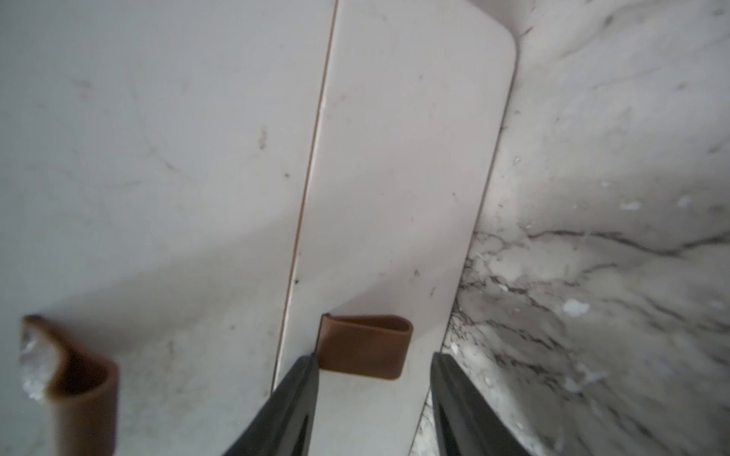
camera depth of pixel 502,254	4 inches
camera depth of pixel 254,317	3 inches
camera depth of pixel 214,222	3 inches
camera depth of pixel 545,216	4 inches
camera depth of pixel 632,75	3 inches
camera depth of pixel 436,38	3 inches
